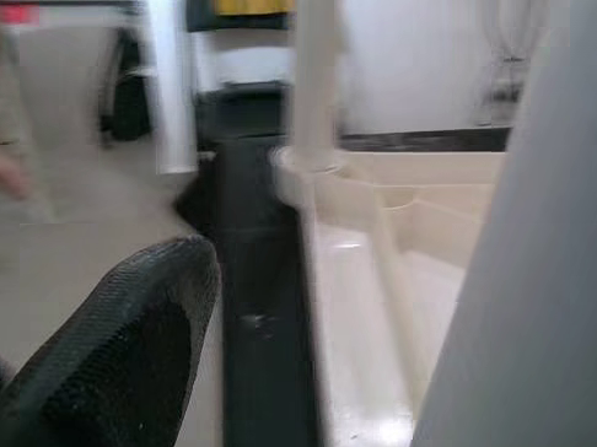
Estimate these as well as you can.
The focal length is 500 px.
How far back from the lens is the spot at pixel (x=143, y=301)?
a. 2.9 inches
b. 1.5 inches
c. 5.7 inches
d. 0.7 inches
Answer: a. 2.9 inches
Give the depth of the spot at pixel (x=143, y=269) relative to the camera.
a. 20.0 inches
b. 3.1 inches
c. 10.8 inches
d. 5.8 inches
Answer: b. 3.1 inches
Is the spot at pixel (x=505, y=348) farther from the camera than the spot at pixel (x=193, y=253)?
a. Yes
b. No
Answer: b. No
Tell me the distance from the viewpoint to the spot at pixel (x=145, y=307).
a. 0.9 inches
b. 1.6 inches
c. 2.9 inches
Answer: c. 2.9 inches
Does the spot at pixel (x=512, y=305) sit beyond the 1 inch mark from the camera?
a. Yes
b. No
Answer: a. Yes
